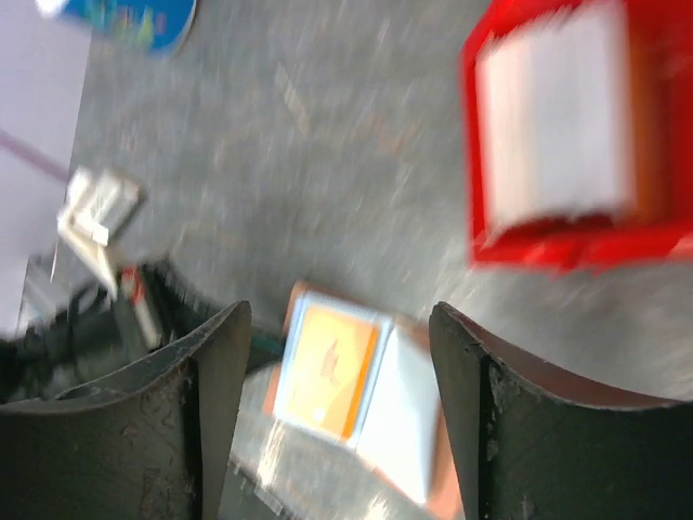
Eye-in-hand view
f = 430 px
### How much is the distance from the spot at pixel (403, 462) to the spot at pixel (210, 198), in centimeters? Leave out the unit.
27.9

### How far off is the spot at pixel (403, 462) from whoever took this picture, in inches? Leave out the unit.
10.4

